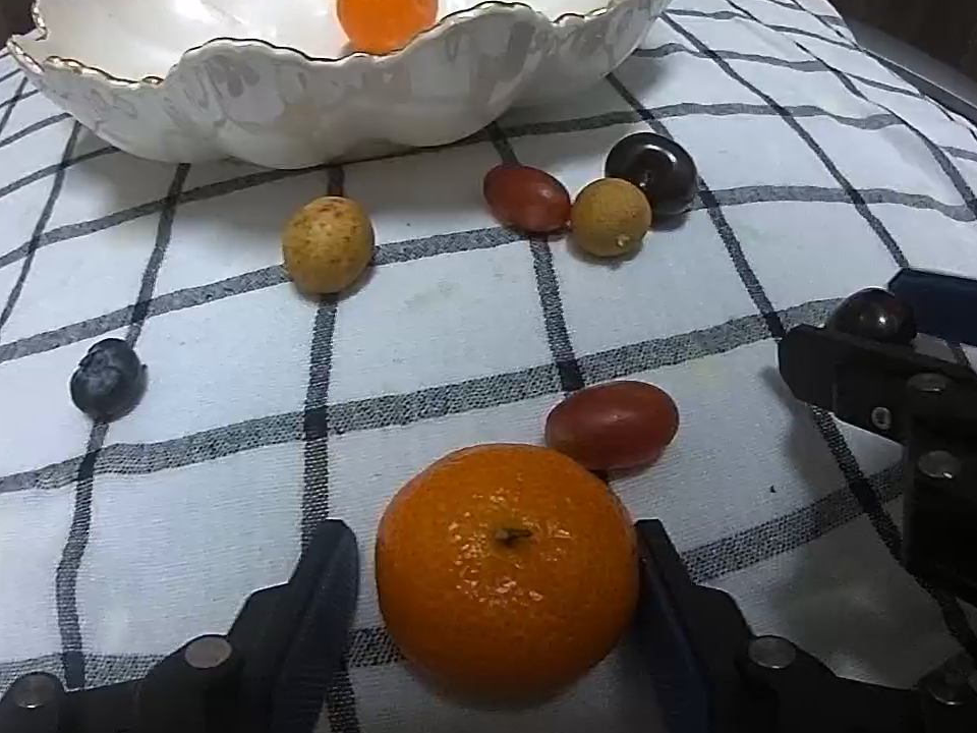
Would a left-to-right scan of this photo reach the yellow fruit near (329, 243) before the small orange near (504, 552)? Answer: yes
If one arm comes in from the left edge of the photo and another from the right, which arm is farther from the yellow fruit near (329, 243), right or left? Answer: right
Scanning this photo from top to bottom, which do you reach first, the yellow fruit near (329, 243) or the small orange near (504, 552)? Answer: the yellow fruit
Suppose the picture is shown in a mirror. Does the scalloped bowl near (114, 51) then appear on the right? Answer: yes
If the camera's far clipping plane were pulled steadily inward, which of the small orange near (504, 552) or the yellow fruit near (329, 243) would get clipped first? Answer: the yellow fruit
